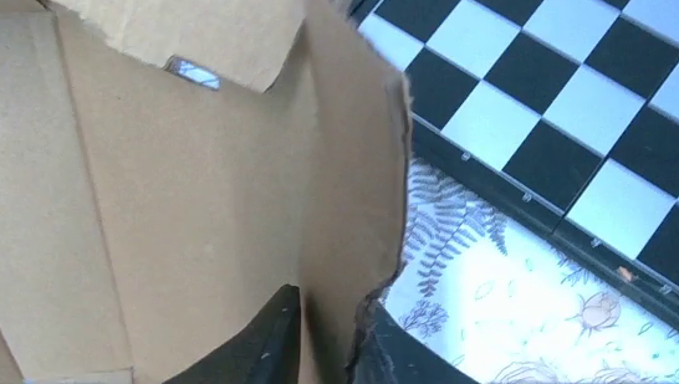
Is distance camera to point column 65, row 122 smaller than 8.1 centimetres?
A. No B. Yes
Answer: A
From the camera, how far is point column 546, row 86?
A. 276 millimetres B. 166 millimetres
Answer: A
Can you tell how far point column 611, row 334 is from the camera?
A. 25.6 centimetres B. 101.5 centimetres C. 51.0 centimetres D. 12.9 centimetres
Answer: A
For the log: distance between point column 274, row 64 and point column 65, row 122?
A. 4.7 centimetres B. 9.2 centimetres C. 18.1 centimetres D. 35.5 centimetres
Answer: B
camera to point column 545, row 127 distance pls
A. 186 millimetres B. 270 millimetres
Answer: B
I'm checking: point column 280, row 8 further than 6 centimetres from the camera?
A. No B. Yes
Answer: B
